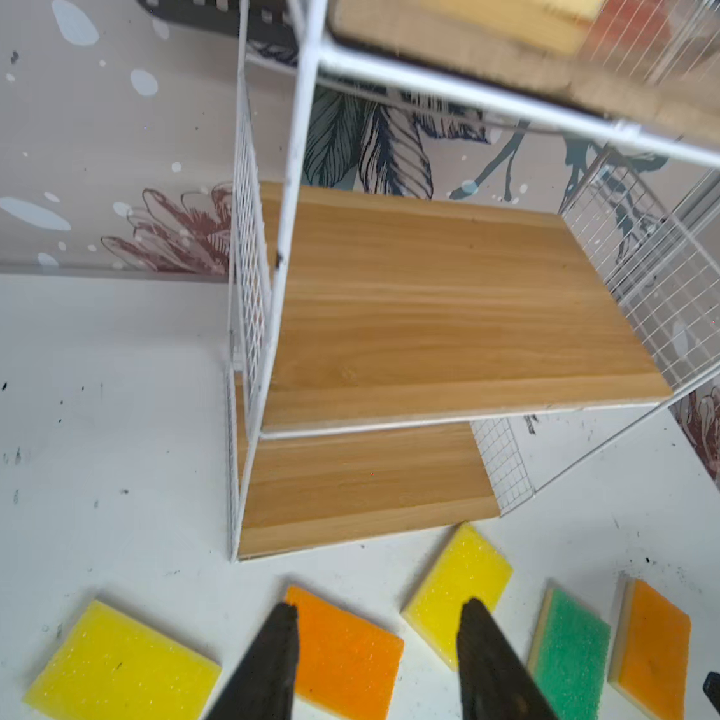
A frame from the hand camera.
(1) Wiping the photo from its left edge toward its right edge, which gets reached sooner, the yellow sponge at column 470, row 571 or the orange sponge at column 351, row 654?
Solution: the orange sponge
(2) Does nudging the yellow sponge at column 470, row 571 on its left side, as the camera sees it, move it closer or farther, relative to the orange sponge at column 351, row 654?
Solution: farther
